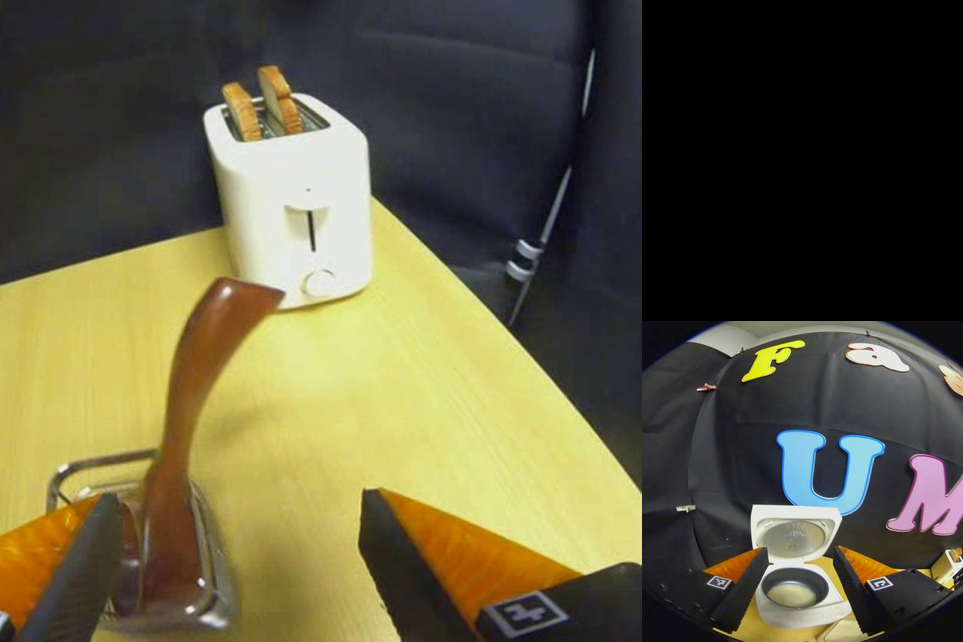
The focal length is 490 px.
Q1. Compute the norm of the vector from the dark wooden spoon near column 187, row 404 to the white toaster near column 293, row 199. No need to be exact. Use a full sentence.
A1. A string stretched from the dark wooden spoon near column 187, row 404 to the white toaster near column 293, row 199 would measure 23 centimetres.

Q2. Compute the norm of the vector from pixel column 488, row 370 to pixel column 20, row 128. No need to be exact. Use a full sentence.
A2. A string stretched from pixel column 488, row 370 to pixel column 20, row 128 would measure 48 centimetres.

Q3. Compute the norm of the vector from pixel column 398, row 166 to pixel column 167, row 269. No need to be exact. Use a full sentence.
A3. A string stretched from pixel column 398, row 166 to pixel column 167, row 269 would measure 31 centimetres.

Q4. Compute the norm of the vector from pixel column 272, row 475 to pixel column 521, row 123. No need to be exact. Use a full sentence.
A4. A string stretched from pixel column 272, row 475 to pixel column 521, row 123 would measure 52 centimetres.

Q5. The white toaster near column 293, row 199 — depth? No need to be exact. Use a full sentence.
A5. The distance between the lens and the white toaster near column 293, row 199 is 35 centimetres.

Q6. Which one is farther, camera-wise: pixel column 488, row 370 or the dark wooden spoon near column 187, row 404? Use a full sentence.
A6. From the camera's viewpoint, the farther of pixel column 488, row 370 and the dark wooden spoon near column 187, row 404 is pixel column 488, row 370.

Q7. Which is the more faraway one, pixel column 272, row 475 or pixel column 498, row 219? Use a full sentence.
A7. Between pixel column 272, row 475 and pixel column 498, row 219, the one lying at greater depth is pixel column 498, row 219.

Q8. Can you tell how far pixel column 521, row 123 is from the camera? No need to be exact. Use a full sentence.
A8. Looking through the camera, pixel column 521, row 123 is about 51 centimetres away.

